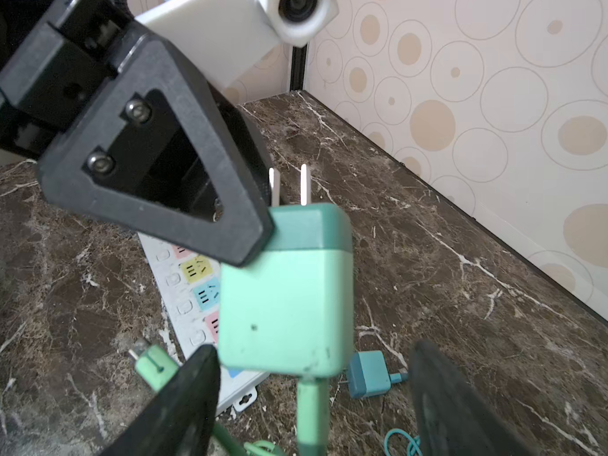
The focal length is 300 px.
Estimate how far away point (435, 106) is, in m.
0.62
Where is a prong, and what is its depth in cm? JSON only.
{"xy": [273, 172], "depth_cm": 13.3}
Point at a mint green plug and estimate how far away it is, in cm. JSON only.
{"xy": [287, 297], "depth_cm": 8.8}
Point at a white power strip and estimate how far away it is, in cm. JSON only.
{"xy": [184, 271], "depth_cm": 40.0}
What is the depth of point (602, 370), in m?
0.42
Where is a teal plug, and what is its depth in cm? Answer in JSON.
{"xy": [370, 381], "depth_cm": 34.5}
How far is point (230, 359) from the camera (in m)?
0.09
